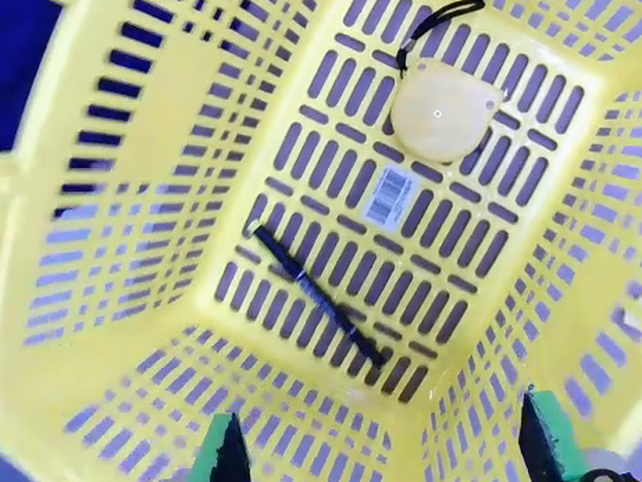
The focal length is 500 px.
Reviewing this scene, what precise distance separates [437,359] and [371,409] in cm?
5.9

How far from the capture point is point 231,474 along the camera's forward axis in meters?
0.122

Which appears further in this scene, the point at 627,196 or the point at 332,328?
the point at 332,328

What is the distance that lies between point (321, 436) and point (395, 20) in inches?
10.60

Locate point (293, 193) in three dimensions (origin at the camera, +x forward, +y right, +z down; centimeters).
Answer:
(33.6, -1.8, -3.2)

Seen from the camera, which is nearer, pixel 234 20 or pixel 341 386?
pixel 234 20

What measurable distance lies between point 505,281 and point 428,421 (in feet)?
0.354

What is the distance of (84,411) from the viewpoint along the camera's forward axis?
0.238m

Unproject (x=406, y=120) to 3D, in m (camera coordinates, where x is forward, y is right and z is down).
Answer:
(0.289, 0.050, -0.072)

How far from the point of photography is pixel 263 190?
0.341 metres

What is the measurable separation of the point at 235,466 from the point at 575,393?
133 mm

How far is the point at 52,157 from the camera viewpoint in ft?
0.595

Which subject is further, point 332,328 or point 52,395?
point 332,328

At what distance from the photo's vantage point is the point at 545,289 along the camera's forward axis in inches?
9.81

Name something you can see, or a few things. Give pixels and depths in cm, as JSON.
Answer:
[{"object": "tape measure", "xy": [441, 117], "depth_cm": 28.5}, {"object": "basket", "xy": [114, 202], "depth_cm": 23.2}, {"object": "pen", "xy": [317, 296], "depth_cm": 33.4}]

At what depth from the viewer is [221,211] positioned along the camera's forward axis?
1.105 feet

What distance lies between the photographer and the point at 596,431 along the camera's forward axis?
0.151 meters

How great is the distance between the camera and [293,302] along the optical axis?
349 mm
